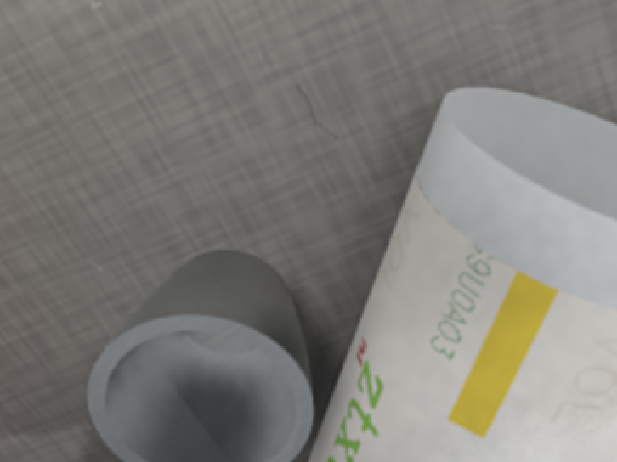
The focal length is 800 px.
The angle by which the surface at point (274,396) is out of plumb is 11°.
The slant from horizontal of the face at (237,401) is 79°.
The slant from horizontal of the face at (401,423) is 45°.
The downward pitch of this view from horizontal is 63°.
